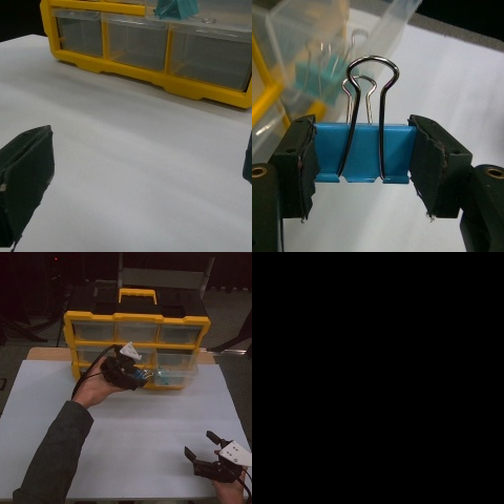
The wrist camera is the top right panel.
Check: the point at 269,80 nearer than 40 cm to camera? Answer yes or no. yes
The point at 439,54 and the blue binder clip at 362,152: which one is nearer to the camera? The blue binder clip at 362,152 sits closer.
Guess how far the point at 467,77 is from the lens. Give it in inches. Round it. It's about 16 in away.
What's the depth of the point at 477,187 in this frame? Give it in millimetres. I'd say 70 mm.
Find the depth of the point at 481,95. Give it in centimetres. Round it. I'd estimate 39 cm.
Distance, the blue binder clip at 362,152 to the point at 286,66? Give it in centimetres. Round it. They're about 13 cm apart.
